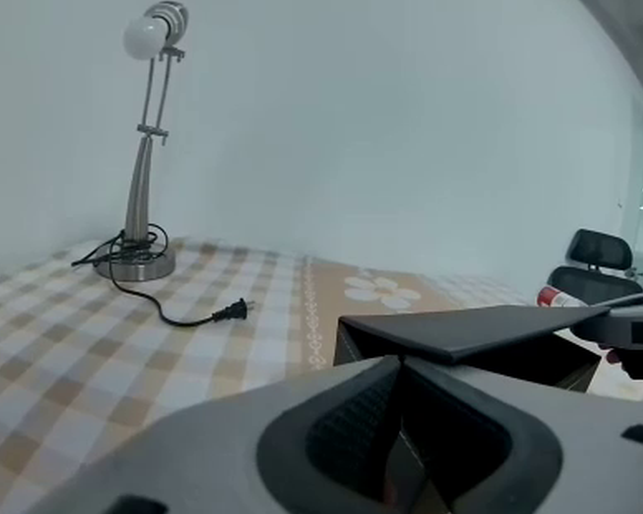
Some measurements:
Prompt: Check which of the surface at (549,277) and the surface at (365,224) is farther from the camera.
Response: The more distant is the surface at (549,277).

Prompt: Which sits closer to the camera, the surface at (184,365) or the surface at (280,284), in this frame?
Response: It looks like the surface at (184,365) is nearer.

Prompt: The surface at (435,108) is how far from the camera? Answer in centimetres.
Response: About 60.4 centimetres.

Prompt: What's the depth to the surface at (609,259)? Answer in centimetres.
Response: Roughly 69.5 centimetres from the viewpoint.

